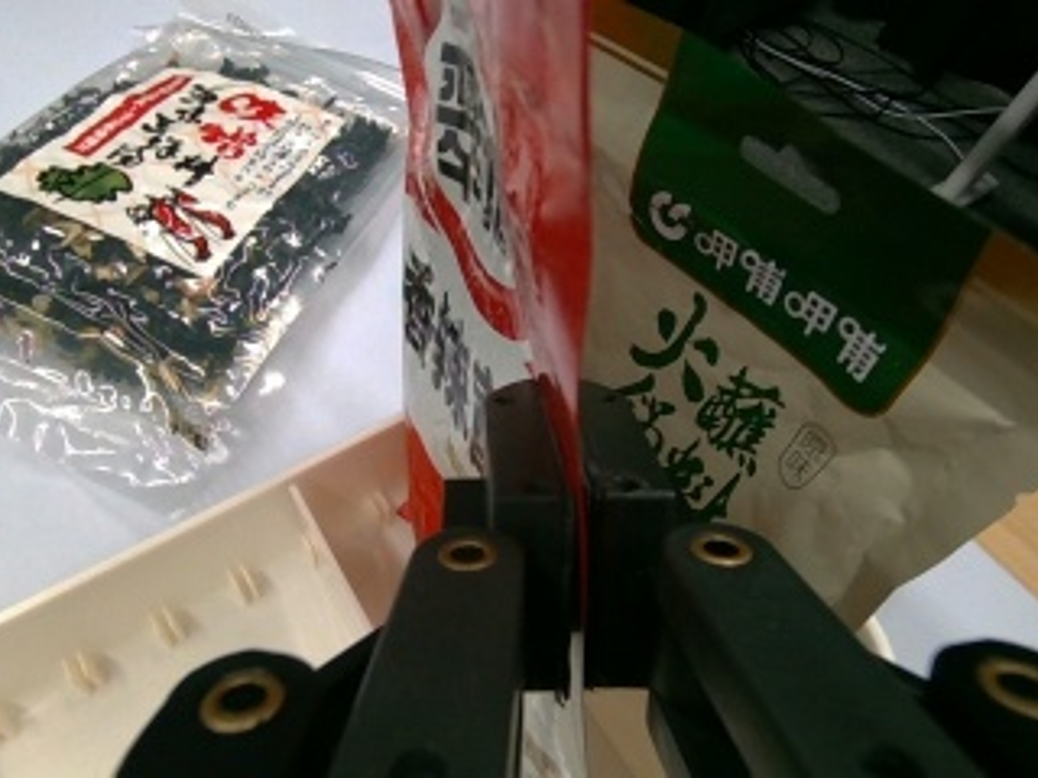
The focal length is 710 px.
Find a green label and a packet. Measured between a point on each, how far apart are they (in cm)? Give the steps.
Green label: pixel (822, 244), depth ≈ 13.3 cm
Packet: pixel (82, 299), depth ≈ 26.7 cm
Offset in the image plane ≈ 21.8 cm
Depth offset = 26.7 − 13.3 = 13.4 cm
Straight-line distance = √(offset in the image plane² + depth offset²) = √(21.8² + 13.4²) = 25.6 cm
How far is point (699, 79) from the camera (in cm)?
14.3
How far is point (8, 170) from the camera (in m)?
0.293
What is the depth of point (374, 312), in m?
0.310
